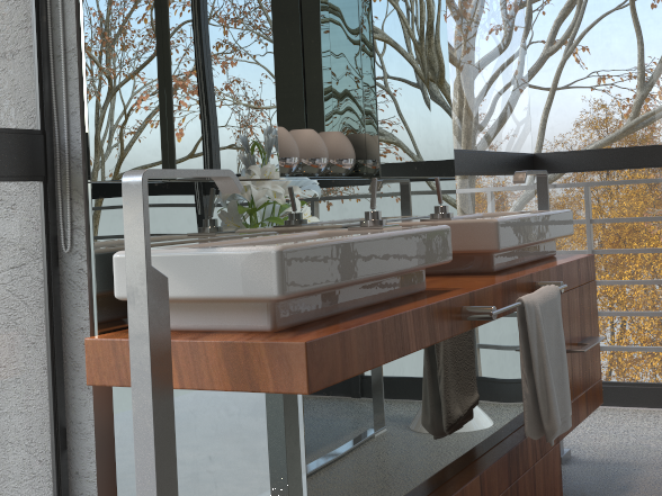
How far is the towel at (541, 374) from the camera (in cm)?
241.7
